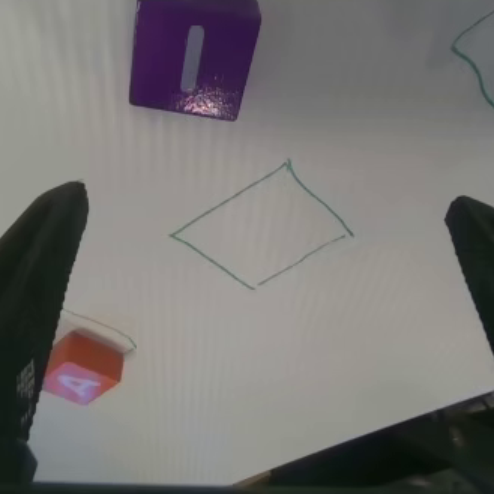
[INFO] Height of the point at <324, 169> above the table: 0.0 cm
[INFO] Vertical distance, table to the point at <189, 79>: 1.6 cm
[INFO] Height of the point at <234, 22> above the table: 1.5 cm
